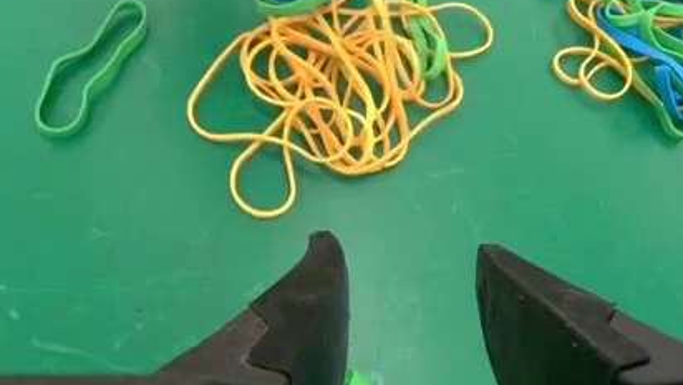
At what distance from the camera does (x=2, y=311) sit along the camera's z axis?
191 mm

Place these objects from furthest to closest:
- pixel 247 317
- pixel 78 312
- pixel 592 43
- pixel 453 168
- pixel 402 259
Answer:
1. pixel 592 43
2. pixel 453 168
3. pixel 402 259
4. pixel 78 312
5. pixel 247 317

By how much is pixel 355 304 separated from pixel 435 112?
0.104 metres

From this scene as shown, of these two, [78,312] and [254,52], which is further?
[254,52]

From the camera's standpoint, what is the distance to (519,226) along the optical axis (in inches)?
9.32

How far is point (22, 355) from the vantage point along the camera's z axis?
0.185 metres

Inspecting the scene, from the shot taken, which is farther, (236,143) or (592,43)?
(592,43)

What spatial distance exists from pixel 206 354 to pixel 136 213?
0.540 ft

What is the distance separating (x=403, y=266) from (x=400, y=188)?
3.6 centimetres

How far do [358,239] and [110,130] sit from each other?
0.114 m

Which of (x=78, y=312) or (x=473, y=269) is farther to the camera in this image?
(x=473, y=269)

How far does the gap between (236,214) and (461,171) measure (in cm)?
10.3

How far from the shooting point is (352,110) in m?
0.252

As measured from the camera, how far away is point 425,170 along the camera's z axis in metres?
0.244

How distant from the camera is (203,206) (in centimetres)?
22.0

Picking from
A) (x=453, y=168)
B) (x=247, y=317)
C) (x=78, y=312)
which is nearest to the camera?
(x=247, y=317)

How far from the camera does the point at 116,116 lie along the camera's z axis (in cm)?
23.3

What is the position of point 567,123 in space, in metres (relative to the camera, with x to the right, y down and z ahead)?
(0.116, -0.035, 0.270)

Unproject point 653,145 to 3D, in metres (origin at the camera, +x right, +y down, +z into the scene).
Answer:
(0.163, -0.025, 0.272)

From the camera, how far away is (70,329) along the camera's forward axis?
7.53 inches

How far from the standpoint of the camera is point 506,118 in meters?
0.265

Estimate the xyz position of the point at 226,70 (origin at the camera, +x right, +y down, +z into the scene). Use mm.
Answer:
(-54, -57, 253)

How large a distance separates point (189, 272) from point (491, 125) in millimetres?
155
